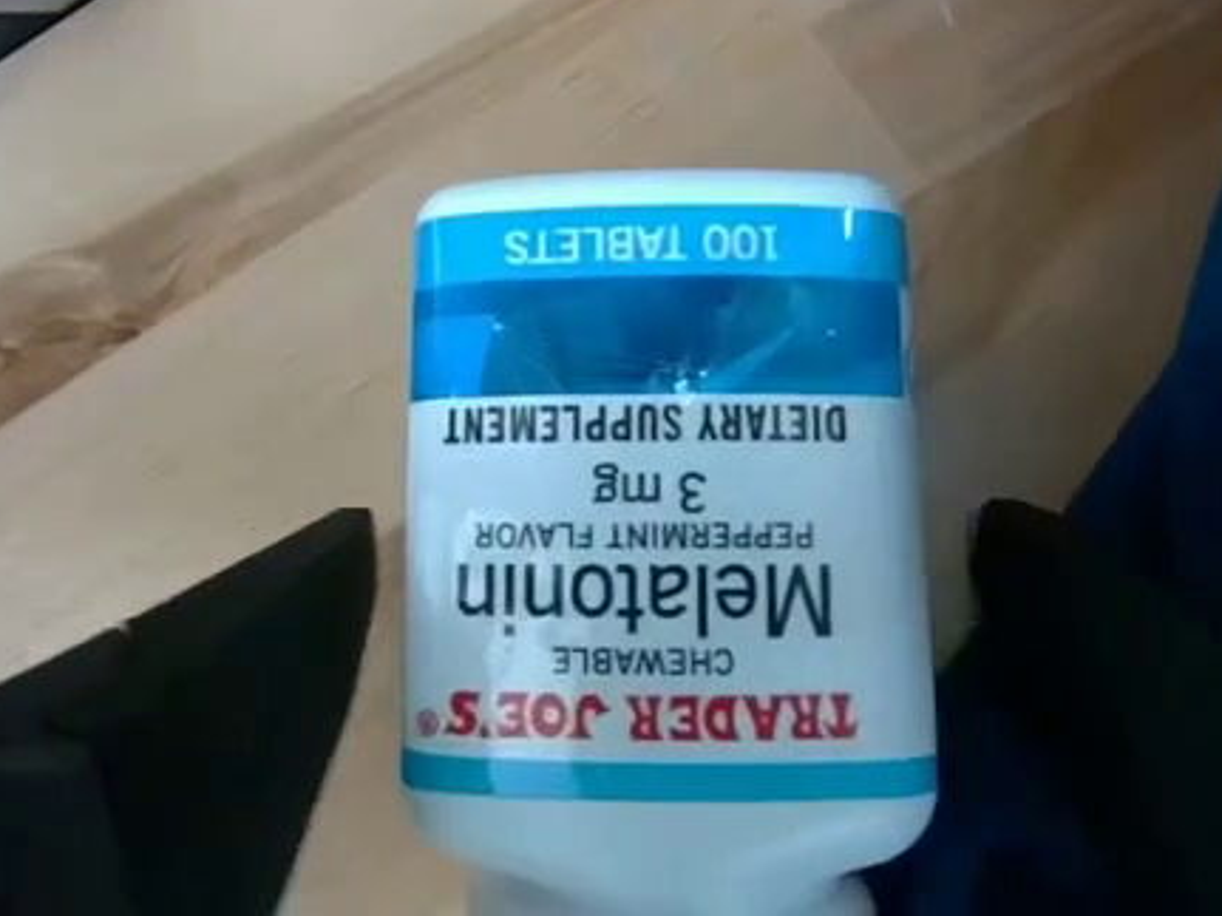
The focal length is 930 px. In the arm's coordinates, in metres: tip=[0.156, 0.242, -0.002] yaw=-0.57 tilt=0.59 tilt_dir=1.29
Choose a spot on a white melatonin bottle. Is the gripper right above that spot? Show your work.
White melatonin bottle: pixel (673, 466)
Going straight down, the gripper lands at: (700, 561)
Error right in the picture ≈ 0.000 m
Error up in the picture ≈ 0.009 m
Picture right, in the arm's axes = (cos(yaw), sin(yaw)) = (cos(-0.57), sin(-0.57)) = (0.842, -0.540)
Picture up, in the arm's axes = (-sin(yaw), cos(yaw)) = (0.540, 0.842)
Move = error right * picture right + error up * picture up = 0.000 * (0.842, -0.540) + 0.009 * (0.540, 0.842) = (0.005, 0.008) m
Target = tip + move = (0.156, 0.242) + (0.005, 0.008) = (0.161, 0.250) m
Length of the move = sqrt(0.005^2 + 0.008^2) = 0.009 m
Lined up (within 0.02 m)? 0.009 < 0.02, so yes
